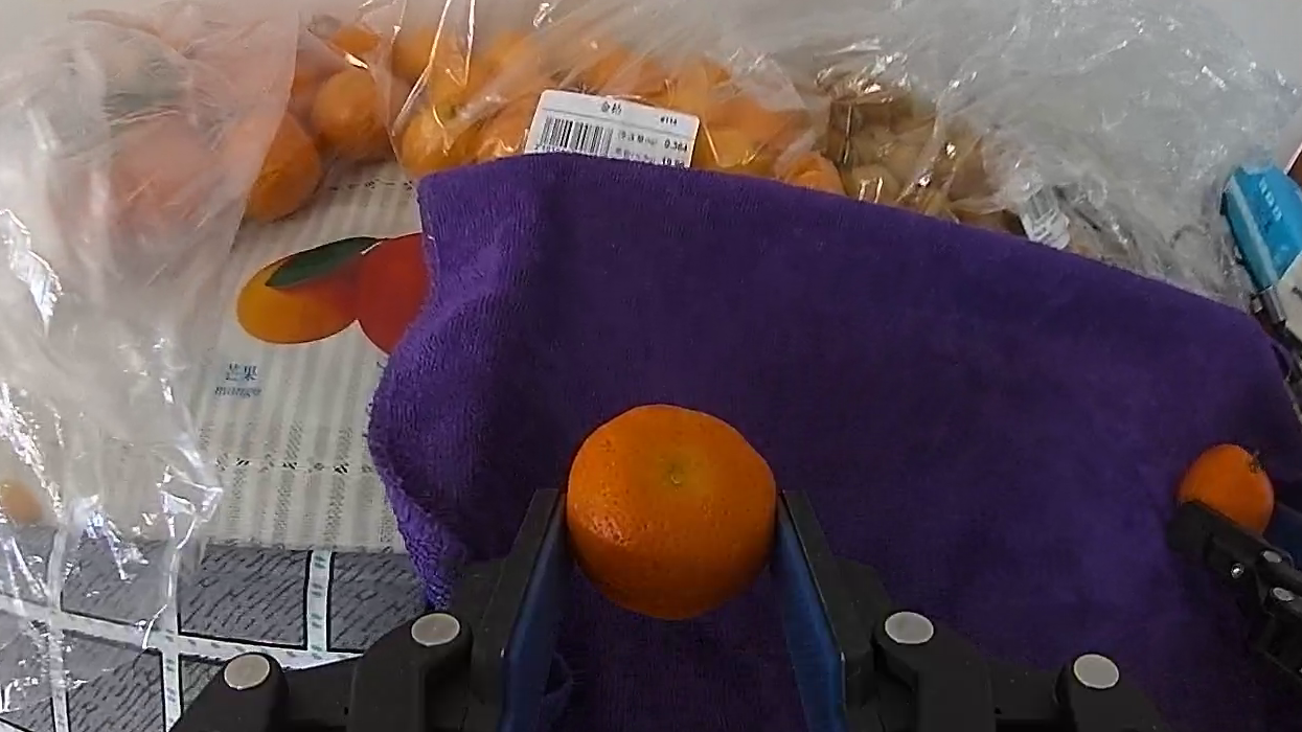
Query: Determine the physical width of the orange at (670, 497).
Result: 0.036 meters.
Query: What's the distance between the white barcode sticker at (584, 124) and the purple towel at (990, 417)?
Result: 0.165 meters.
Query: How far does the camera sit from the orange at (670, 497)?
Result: 0.103 meters.
